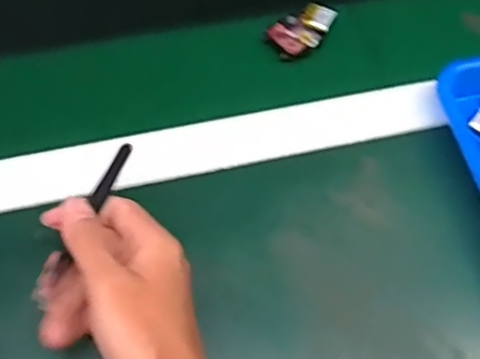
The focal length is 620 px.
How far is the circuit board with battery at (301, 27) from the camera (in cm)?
50.3
